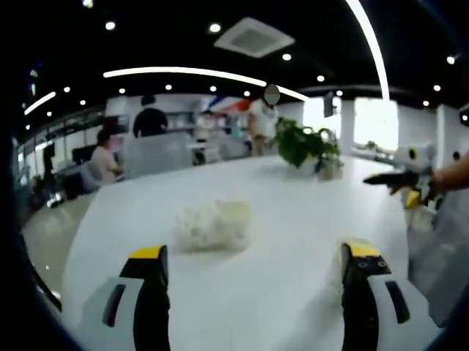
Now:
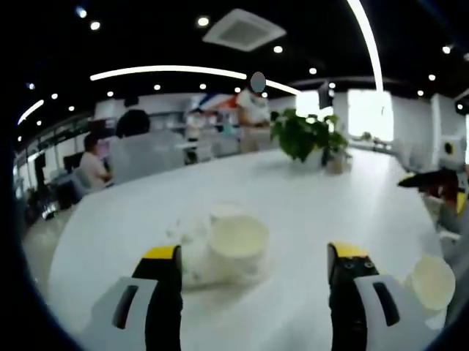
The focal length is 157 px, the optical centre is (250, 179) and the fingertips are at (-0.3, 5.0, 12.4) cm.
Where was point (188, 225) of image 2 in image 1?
[194, 217]
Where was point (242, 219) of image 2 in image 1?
[243, 213]
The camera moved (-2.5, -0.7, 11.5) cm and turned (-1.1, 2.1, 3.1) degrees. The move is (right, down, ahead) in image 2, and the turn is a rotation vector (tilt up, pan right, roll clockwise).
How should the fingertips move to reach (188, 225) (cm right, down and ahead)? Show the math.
Same point in image 1: (194, 217)
Lens distortion: too large to triangulate
Estimated depth ~ 23.4 cm
Right of the camera ~ -10.1 cm
Down from the camera ~ 7.5 cm
Offset = (right, down, depth) - fingertips = (-10.1, 7.5, 23.4) - (-0.3, 5.0, 12.4) = (-9.8, 2.5, 11.0) cm
Is that point where the fingertips would close? no
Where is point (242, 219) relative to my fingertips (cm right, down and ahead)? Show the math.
Same point in image 1: (243, 213)
Lens distortion: small
Corrected for the turn = (243, 213) rotated by (1.1, -2.1, -3.1) degrees = (239, 210)
Disparity in y = 210 - 219 = -9 px, too small to triangulate
Estimated depth ~ 20.9 cm
Right of the camera = (x - centre x) * depth / focal length = (242 - 250) * 20.9 / 157 = -1.1 cm
Down from the camera = (y - centre y) * depth / focal length = (219 - 179) * 20.9 / 157 = 5.3 cm
Offset = (right, down, depth) - fingertips = (-1.1, 5.3, 20.9) - (-0.3, 5.0, 12.4) = (-0.8, 0.3, 8.5) cm
Is that point where the fingertips would close? no
